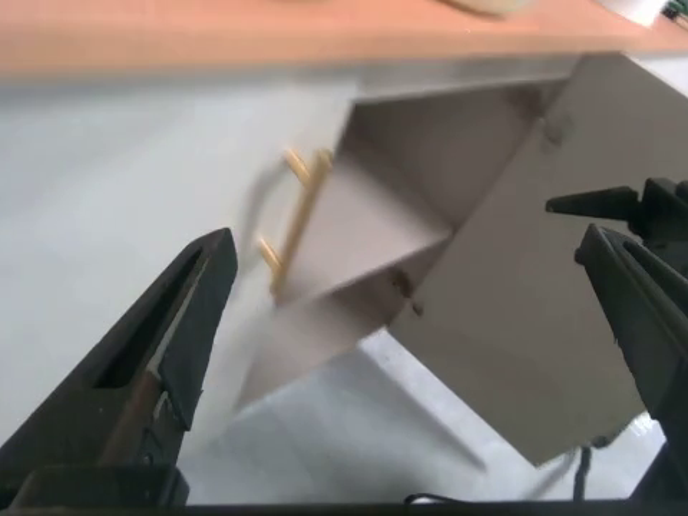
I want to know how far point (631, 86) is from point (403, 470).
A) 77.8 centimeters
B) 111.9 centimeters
A
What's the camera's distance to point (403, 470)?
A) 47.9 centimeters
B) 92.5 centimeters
B
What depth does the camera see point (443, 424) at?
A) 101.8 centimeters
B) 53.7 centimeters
A
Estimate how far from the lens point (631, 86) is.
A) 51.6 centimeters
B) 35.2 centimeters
A
